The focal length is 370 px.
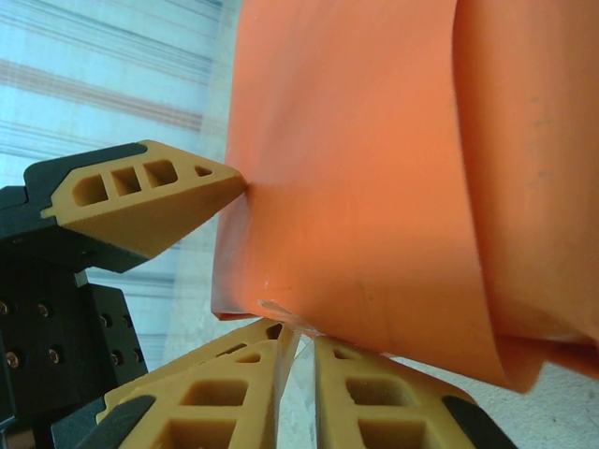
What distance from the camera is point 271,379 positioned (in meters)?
0.07

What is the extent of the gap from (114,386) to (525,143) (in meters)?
0.15

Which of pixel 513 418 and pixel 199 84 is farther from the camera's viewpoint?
pixel 199 84

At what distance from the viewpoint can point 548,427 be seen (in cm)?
10.2

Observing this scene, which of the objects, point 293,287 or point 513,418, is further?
point 513,418

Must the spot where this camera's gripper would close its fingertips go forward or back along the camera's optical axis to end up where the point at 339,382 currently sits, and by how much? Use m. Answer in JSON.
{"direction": "back", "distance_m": 0.025}

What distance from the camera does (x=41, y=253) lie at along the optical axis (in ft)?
0.41

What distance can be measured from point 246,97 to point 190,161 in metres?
0.04

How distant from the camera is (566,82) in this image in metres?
0.04

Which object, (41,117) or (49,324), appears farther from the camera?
(41,117)

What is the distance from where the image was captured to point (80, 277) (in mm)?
151

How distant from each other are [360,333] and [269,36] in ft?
0.42

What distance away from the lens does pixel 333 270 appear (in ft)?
0.25

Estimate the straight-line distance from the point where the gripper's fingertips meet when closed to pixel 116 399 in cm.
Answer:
5.1

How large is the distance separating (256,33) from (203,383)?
15.0cm

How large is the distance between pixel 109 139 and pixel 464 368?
0.68m

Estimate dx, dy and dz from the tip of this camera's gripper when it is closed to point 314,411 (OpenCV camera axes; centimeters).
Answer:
(0.9, 7.2, 11.2)

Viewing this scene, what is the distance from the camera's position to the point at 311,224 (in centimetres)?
8.6

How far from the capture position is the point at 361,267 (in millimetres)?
68

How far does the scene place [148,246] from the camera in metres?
0.15

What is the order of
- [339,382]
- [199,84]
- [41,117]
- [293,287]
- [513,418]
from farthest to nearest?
[199,84] > [41,117] > [513,418] > [293,287] > [339,382]

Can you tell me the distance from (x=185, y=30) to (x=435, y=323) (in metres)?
0.72

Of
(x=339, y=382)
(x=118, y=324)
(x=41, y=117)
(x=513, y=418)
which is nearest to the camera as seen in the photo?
(x=339, y=382)

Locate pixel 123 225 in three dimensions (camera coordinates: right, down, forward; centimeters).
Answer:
(-6.2, 0.1, 13.1)

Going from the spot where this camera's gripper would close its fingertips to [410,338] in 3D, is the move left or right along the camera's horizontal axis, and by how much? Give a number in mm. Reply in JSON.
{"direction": "right", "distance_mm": 19}

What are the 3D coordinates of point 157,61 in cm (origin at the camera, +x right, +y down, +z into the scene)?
(-24.2, -27.9, 63.4)

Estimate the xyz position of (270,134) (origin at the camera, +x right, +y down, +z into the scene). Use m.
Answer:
(-0.009, -0.030, 0.127)
